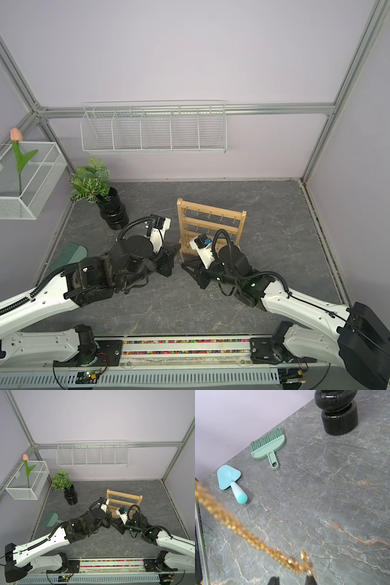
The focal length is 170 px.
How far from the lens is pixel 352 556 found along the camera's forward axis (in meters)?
0.257

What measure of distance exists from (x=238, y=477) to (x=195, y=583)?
0.867ft

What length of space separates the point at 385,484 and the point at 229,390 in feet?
1.706

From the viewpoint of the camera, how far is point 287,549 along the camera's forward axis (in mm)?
303

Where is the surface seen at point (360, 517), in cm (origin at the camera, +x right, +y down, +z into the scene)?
(11.7, 4.8, 29.2)

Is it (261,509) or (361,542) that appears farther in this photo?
(261,509)

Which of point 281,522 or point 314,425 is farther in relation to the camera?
point 314,425

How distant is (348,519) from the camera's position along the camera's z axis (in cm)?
29.7

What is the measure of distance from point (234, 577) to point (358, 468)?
1.032 feet

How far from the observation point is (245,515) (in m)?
0.395

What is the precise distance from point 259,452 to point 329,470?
0.246m

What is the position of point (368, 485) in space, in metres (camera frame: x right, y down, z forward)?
(0.144, -0.004, 0.326)

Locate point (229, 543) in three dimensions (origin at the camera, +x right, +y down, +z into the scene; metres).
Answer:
(-0.134, 0.111, 0.359)

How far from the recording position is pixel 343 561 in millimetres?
257

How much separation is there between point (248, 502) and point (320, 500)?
0.182m

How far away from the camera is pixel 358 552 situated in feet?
0.846

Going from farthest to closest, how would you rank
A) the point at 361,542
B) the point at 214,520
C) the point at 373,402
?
the point at 373,402
the point at 214,520
the point at 361,542

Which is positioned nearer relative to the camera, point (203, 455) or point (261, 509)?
point (261, 509)

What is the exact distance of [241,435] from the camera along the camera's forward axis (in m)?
0.623

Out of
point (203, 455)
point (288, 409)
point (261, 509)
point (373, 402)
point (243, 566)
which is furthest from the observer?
point (288, 409)

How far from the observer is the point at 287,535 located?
1.052 ft

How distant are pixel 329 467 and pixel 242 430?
0.377 m

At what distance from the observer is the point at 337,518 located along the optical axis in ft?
1.005
